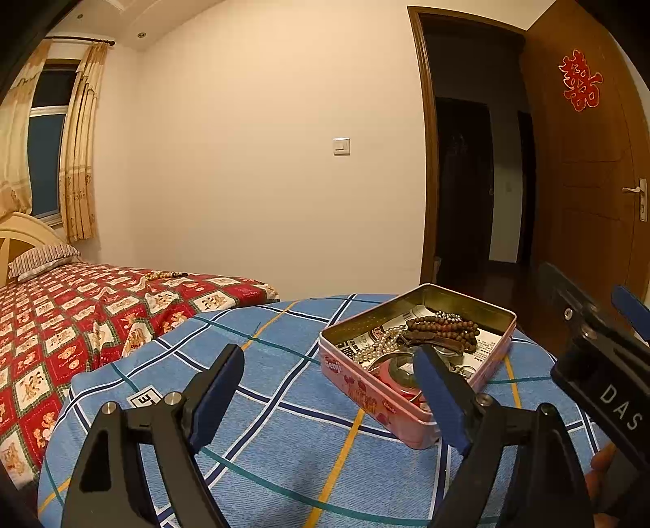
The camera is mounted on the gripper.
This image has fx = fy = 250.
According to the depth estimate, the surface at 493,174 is 227.3 centimeters from the camera.
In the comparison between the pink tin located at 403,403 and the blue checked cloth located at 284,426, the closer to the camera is the pink tin.
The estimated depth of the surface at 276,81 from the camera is 112.6 centimeters.
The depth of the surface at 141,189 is 157.9 centimeters.
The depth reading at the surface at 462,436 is 5.7 centimeters.
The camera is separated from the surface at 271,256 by 149.8 centimeters.
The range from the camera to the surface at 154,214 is 162.1 centimeters.
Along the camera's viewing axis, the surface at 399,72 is 96.3 centimeters out.
